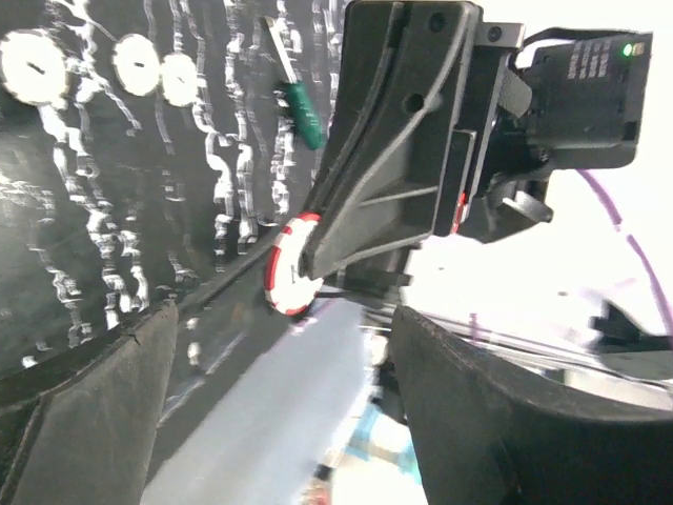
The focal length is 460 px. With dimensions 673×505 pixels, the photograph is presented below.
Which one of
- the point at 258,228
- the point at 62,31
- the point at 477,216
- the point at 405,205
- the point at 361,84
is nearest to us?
the point at 361,84

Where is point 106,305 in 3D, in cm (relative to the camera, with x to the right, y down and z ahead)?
(-16.9, 3.9, 31.7)

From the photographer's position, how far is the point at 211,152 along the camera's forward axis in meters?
0.397

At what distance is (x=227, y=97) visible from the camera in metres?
0.403

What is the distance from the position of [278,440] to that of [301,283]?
54.9 cm

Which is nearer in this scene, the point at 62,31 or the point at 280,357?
the point at 62,31

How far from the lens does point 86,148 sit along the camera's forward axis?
278 millimetres

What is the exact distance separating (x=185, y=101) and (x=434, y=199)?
235 millimetres

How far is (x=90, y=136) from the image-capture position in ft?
0.919

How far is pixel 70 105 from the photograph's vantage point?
26.3cm

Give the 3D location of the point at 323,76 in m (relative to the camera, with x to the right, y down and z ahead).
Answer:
(-0.018, -0.221, 0.573)

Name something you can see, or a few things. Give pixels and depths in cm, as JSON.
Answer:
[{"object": "red-rimmed white disc", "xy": [292, 279], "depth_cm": 16.8}]

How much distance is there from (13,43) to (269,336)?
0.413 m

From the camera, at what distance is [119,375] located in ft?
0.313

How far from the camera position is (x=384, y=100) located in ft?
0.625

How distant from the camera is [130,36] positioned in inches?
11.58

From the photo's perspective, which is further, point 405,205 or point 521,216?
point 521,216

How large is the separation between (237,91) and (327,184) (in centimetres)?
27.8
